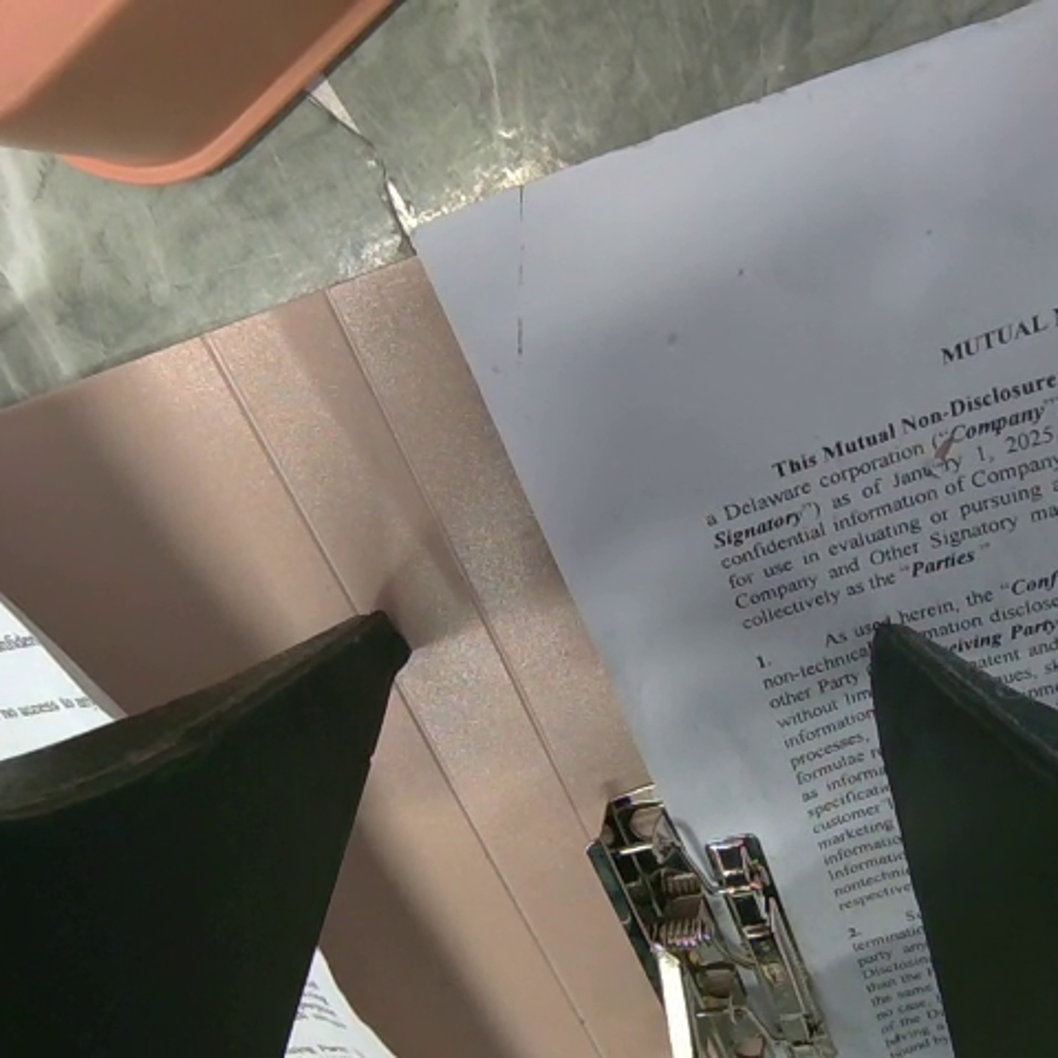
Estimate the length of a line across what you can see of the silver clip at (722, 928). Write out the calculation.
Actual span ≈ 3.1 cm
Endpoints: (642, 963), (781, 903)
Span in the image = √((781 − 642)² + (963 − 903)²) = 151 px
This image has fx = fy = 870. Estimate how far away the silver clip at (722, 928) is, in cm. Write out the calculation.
Depth = focal length × actual span / span in the image = 870 × 3.1 / 151 = 17.9 cm
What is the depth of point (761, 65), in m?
0.12
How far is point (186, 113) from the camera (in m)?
0.10
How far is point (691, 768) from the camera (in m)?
0.16
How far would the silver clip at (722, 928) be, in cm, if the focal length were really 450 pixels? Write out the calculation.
Depth = focal length × actual span / span in the image = 450 × 3.1 / 151 = 9.2 cm
